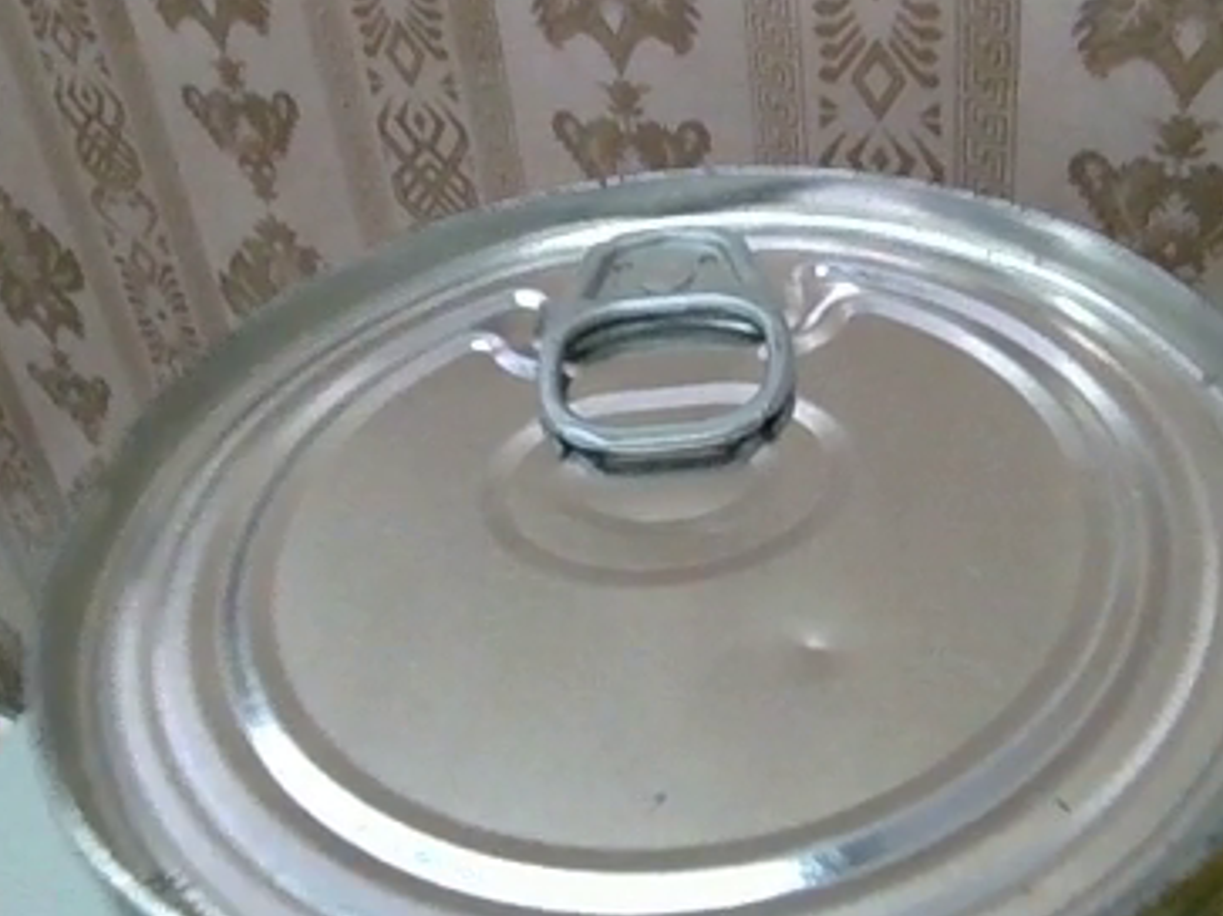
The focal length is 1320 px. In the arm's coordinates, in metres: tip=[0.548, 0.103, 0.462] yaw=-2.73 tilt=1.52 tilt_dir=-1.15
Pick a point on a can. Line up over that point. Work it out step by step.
Can: pixel (712, 634)
Where the gripper would land: (622, 796)
Offset right in the image ≈ 0.008 m
Offset up in the image ≈ -0.005 m (measured parallel to the ground, though from here the point appears above the landing spot)
Image right, in the arm's axes = (cos(yaw), sin(yaw)) = (cos(-2.73), sin(-2.73)) = (-0.916, -0.400)
Image up, in the arm's axes = (-sin(yaw), cos(yaw)) = (0.400, -0.916)
Move = offset right * image right + offset up * image up = 0.008 * (-0.916, -0.400) + (-0.005) * (0.400, -0.916) = (-0.009, 0.001) m
New position = tip + move = (0.548, 0.103) + (-0.009, 0.001) = (0.539, 0.104) m
Length of the move = sqrt((-0.009)^2 + 0.001^2) = 0.009 m
Lined up before moving (within 0.02 m)? 0.009 < 0.02, so yes
